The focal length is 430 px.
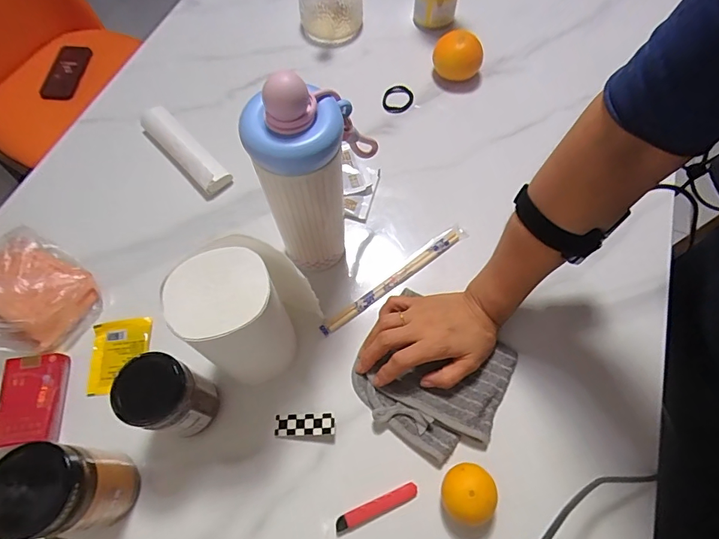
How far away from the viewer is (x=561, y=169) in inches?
12.99

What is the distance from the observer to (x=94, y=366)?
0.465m

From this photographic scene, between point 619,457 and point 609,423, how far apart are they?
32 millimetres

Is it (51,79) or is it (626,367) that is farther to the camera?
(51,79)

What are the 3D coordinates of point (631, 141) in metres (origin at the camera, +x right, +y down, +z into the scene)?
(0.183, -0.086, 0.292)

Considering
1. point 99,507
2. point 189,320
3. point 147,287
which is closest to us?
point 189,320

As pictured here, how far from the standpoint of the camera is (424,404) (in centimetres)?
43.3

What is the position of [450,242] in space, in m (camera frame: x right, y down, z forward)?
(0.109, -0.032, 0.518)

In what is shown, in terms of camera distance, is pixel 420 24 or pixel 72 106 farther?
pixel 72 106

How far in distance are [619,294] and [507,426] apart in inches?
7.80

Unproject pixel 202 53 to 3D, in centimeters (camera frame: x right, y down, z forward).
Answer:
(-27.2, -37.4, 75.1)

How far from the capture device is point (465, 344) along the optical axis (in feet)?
1.399

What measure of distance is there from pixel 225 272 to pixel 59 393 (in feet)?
0.841

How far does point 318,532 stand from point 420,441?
0.123 m

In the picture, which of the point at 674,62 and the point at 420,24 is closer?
the point at 674,62

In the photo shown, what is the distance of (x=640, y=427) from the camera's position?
1.411 feet

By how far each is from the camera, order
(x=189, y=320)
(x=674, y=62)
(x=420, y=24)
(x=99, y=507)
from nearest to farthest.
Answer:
(x=674, y=62)
(x=189, y=320)
(x=99, y=507)
(x=420, y=24)

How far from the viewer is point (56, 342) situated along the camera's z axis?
0.466m

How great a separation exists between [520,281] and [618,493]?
8.63 inches

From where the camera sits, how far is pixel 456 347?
0.423 m

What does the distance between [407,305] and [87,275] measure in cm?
36.1

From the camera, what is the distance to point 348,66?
688 mm

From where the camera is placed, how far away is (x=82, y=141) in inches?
23.97
